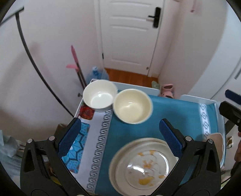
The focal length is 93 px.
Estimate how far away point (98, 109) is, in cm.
25.1
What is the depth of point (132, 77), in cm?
123.7
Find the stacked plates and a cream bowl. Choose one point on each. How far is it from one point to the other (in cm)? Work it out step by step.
Stacked plates: at (144, 167), depth ≈ 17.6 cm
Cream bowl: at (132, 105), depth ≈ 27.3 cm
Gap across the image ≈ 15.5 cm
Depth gap = 27.3 - 17.6 = 9.7 cm
Distance = √(gap across the image² + depth gap²) = √(15.5² + 9.7²) = 18.3 cm
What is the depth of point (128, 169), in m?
0.17
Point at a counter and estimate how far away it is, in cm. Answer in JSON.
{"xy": [132, 131], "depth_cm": 24.6}
